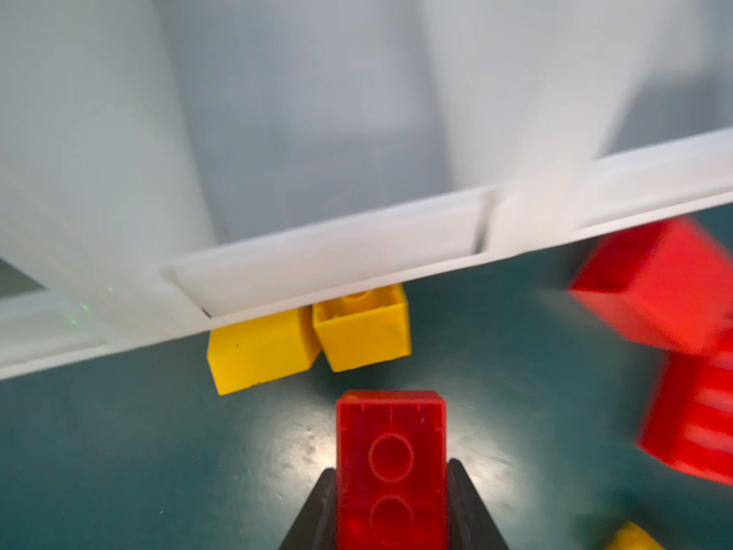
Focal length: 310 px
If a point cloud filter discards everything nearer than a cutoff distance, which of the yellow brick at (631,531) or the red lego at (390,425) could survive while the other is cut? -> the yellow brick
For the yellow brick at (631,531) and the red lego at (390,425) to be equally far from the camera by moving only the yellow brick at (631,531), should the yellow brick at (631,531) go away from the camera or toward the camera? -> toward the camera
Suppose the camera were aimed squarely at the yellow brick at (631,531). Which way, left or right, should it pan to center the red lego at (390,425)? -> left
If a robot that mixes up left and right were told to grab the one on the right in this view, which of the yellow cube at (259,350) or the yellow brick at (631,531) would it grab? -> the yellow cube
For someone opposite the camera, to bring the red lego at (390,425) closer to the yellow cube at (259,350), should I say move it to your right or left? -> right
